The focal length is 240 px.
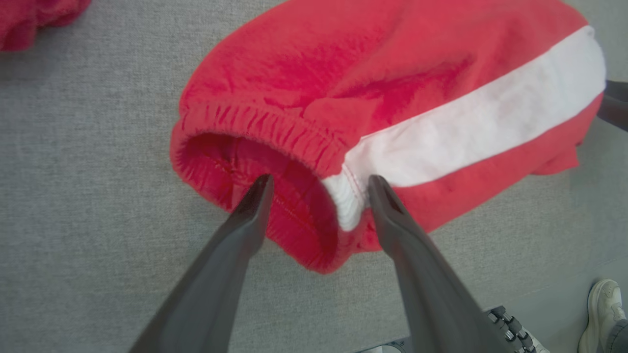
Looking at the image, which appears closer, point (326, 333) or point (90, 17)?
point (90, 17)

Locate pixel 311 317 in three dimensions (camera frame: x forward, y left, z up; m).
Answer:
(0.141, 0.002, -0.089)

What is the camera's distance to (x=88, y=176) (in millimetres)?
109

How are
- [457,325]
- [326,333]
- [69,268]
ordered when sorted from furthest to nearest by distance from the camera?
[326,333] → [69,268] → [457,325]

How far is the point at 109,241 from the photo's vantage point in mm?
112

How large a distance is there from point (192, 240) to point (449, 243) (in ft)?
0.537

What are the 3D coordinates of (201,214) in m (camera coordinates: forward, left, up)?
(0.123, 0.059, -0.023)

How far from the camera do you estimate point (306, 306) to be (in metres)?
0.140

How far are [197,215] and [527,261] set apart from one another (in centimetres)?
24.6

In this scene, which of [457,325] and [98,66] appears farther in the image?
[98,66]

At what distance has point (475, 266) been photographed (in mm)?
171

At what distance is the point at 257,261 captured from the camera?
0.131 m

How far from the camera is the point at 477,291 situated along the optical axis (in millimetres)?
170

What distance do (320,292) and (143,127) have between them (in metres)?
0.132

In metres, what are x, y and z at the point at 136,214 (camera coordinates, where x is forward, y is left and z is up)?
(0.115, 0.088, -0.022)

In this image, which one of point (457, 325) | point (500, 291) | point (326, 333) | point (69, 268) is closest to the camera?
point (457, 325)

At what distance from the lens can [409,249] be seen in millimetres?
72

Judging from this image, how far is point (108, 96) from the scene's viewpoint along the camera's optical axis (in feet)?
0.366

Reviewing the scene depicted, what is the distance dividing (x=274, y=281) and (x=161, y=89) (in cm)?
11.8

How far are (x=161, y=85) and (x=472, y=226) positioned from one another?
0.710 ft

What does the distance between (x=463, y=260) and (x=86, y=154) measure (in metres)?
0.234

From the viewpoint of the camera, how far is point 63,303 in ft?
0.352
